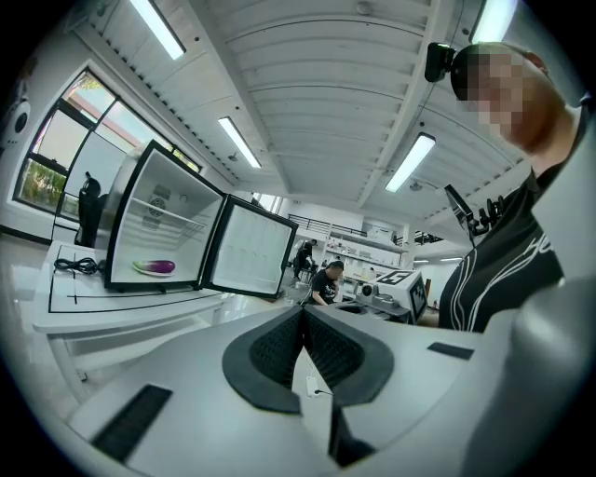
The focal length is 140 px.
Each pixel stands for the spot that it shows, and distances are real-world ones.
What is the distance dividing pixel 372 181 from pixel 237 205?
2563mm

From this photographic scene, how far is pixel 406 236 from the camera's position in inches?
123.31

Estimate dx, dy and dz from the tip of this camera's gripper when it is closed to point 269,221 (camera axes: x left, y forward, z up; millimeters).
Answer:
(166, 624, 138)

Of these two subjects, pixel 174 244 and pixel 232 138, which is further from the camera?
pixel 232 138

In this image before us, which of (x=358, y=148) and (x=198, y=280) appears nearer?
(x=198, y=280)

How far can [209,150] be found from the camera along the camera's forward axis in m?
2.848

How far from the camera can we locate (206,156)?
286.2cm

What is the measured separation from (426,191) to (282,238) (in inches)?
116.88

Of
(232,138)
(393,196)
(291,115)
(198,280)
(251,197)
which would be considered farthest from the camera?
(251,197)

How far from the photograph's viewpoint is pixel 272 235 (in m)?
0.745

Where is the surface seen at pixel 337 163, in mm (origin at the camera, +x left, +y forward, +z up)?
(-708, 2398, 1374)

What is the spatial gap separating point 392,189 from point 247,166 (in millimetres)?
3306

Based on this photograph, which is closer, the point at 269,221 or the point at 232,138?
the point at 269,221

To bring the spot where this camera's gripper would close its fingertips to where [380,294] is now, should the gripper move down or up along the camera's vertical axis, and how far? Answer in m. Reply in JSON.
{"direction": "down", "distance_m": 0.035}

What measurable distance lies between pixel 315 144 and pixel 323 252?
2099 mm

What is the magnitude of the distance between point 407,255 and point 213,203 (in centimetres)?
396.4

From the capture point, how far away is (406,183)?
6.946 ft

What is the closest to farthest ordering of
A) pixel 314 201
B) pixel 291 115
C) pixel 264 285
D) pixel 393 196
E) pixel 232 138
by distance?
pixel 264 285
pixel 291 115
pixel 232 138
pixel 393 196
pixel 314 201

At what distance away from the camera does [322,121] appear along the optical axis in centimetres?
162.6

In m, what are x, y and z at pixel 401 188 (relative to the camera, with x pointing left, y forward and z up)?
(-2.000, 2.320, 0.952)

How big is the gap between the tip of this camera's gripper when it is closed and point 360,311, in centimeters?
12.3

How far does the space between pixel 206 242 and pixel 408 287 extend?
71.9 cm

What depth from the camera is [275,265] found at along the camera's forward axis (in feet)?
2.471

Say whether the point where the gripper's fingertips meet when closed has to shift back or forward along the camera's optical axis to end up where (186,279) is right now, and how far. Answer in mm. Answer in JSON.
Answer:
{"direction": "forward", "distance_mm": 396}

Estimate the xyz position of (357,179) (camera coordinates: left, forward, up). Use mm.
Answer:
(-1188, 2664, 1196)

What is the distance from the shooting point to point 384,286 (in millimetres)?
188

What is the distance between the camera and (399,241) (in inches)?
135.23
